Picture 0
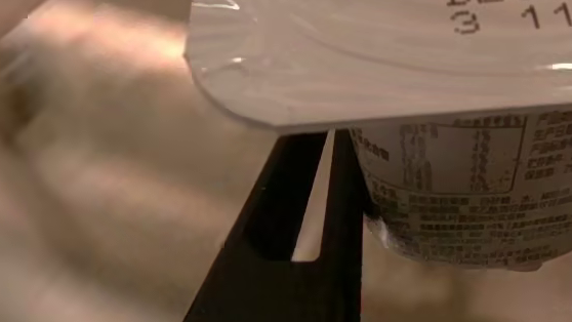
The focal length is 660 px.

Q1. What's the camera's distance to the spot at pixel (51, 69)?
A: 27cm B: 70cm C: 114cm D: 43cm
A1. C

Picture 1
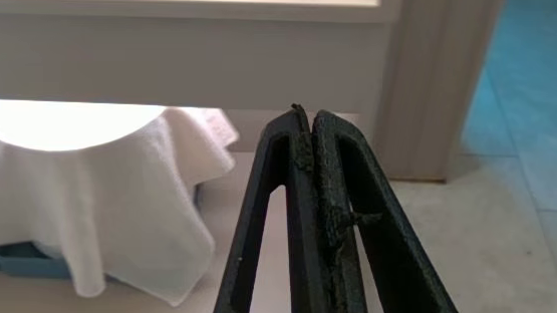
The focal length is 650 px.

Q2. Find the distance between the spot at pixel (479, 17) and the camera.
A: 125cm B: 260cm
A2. A

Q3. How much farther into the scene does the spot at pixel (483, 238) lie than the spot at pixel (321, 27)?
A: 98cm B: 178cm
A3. A

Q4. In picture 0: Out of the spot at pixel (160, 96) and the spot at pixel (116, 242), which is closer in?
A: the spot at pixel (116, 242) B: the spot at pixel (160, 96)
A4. B

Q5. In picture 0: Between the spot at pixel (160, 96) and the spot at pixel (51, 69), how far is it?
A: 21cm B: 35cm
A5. A

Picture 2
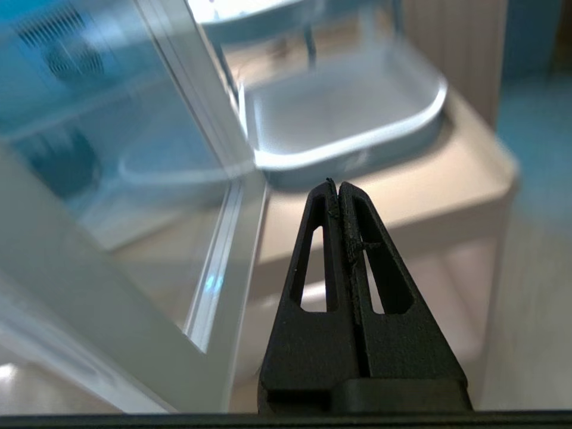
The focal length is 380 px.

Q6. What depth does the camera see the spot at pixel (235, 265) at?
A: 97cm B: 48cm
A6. B

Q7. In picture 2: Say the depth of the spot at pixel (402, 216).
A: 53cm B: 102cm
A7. A

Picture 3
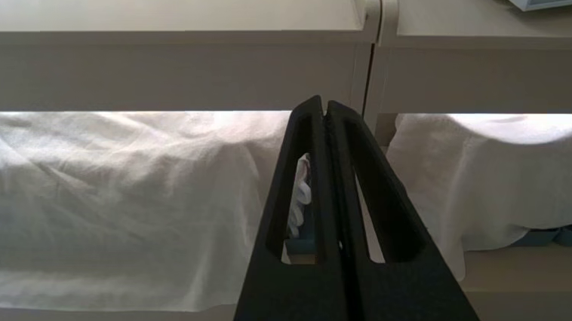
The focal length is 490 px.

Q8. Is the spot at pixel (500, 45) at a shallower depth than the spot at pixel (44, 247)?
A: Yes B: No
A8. A

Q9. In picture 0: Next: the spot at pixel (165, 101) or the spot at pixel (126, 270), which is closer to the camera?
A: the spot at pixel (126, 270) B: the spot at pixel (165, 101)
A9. B

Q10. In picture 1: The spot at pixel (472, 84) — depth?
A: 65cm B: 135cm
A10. B

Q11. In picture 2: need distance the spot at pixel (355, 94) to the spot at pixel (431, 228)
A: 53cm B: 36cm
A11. B

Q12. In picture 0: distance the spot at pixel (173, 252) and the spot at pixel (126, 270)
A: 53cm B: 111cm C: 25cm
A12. C

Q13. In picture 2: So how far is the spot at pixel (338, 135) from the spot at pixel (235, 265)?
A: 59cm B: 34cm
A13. B

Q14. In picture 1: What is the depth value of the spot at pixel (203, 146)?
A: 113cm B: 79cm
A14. B

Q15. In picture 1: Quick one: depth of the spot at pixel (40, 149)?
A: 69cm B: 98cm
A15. A

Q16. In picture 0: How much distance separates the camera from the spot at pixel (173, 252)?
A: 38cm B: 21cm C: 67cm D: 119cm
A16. D

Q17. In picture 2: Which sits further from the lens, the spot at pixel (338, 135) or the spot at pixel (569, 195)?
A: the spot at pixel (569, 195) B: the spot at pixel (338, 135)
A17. A

